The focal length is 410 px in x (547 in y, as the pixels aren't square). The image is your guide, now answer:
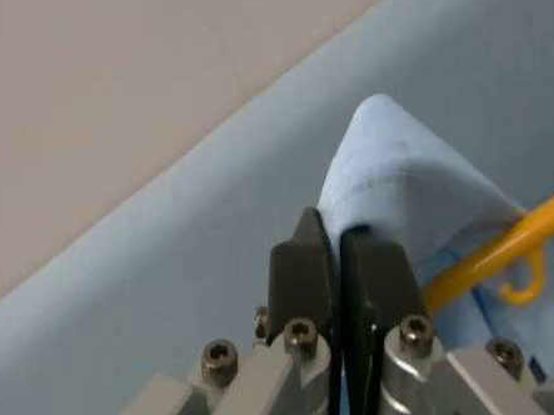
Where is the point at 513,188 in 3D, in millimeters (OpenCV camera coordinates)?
(334, -20, 564)

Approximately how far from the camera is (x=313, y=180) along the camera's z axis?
509 mm

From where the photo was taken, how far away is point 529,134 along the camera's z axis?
554 mm

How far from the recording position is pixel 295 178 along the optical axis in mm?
506

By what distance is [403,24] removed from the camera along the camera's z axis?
0.510 m

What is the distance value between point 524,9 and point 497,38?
4.3 centimetres

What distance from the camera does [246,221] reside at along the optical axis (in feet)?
1.699

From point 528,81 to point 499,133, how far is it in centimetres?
6.1

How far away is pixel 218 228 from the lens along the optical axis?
20.52 inches

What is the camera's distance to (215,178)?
1.688ft

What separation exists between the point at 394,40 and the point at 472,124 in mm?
134

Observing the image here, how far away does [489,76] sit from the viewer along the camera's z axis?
1.714ft

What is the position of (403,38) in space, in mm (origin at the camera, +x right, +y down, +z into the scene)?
(157, -157, 507)

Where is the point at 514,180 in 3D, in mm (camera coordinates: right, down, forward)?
(335, -28, 563)

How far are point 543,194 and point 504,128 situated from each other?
0.346 ft

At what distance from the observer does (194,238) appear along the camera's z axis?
52.5cm

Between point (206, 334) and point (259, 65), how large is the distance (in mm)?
282

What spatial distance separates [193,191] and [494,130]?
15.89 inches
